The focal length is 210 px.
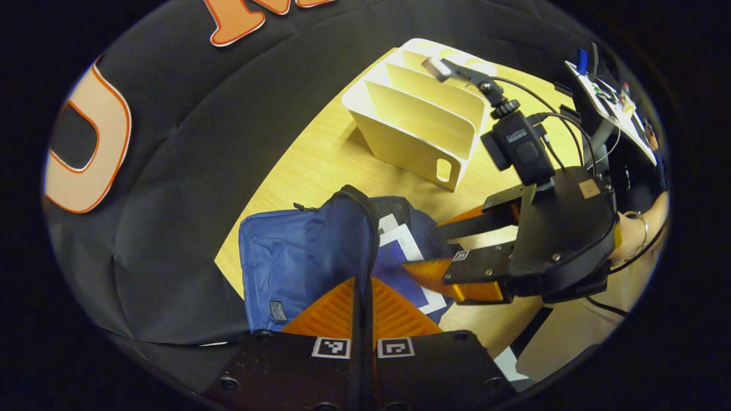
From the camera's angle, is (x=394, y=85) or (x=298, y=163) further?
(x=298, y=163)

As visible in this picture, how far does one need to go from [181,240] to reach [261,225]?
25.0 cm

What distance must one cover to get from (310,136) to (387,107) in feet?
0.862

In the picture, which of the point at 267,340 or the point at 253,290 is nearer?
the point at 267,340

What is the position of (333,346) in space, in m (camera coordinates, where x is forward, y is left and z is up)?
(0.067, 0.012, -0.067)

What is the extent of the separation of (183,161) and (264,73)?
0.272 m

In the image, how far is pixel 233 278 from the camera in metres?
0.462

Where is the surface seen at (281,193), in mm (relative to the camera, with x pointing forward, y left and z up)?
(514, 220, 36)

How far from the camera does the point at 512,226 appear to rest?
33.7 centimetres

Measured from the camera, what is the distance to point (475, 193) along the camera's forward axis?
1.260ft

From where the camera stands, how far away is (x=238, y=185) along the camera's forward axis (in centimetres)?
46.2

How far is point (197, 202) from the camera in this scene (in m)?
0.359

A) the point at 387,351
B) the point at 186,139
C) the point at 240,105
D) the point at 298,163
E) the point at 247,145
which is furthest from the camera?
the point at 298,163

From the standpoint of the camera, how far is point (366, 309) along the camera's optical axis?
105 mm

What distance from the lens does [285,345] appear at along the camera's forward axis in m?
0.064

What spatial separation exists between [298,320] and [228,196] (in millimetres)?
483

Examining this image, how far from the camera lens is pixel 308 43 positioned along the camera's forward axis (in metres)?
0.358

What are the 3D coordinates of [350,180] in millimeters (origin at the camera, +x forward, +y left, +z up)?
(474, 34, 66)

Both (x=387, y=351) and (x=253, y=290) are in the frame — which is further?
(x=253, y=290)

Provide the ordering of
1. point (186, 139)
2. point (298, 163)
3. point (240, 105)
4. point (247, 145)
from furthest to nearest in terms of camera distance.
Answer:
point (298, 163) > point (247, 145) > point (240, 105) > point (186, 139)

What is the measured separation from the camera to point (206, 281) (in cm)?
43.8

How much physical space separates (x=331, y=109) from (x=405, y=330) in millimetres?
653

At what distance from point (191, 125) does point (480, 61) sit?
2.152 feet
